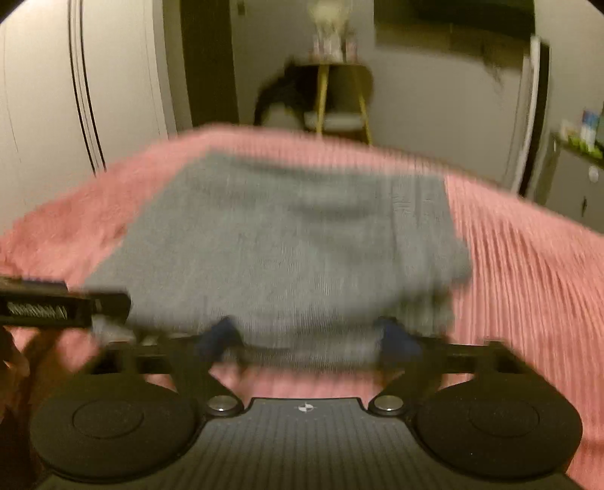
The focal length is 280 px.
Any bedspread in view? yes
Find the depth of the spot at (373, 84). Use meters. roughly 1.61m
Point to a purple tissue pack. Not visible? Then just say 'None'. None
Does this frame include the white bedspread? no
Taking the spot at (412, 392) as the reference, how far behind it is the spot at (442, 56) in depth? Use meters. roughly 1.17m
